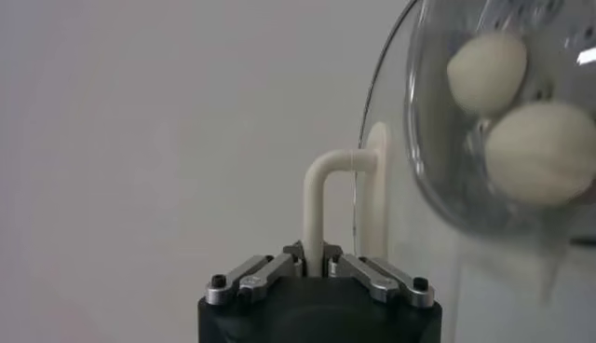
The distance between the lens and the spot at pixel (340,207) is 54.3 centimeters.
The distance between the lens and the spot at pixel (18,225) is 49.8 centimeters.
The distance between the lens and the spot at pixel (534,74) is 25.9 centimeters.
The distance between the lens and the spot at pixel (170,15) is 50.0 centimeters.
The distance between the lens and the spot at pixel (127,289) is 51.5 centimeters.
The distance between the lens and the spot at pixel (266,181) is 52.6 centimeters.
